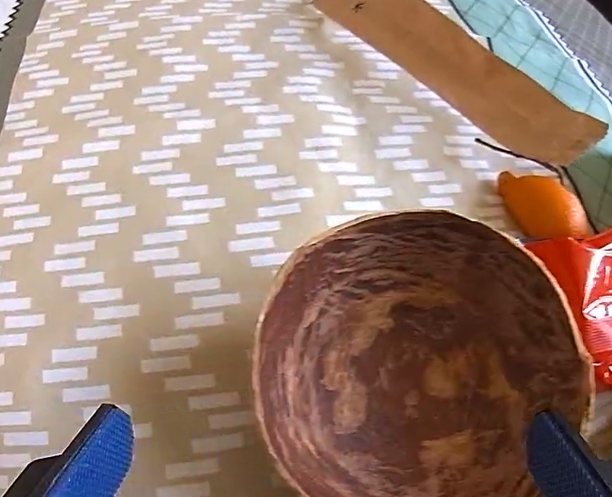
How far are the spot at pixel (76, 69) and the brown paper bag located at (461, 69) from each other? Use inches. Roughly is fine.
About 8 in.
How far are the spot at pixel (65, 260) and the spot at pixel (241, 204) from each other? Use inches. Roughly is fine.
About 3 in.
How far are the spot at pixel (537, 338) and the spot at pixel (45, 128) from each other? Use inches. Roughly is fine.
About 9 in.
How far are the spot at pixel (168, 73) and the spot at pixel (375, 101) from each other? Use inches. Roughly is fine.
About 4 in.
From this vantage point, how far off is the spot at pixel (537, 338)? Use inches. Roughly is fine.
Looks like 6 in.
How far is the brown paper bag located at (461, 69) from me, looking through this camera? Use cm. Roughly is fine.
It's roughly 22 cm from the lens.
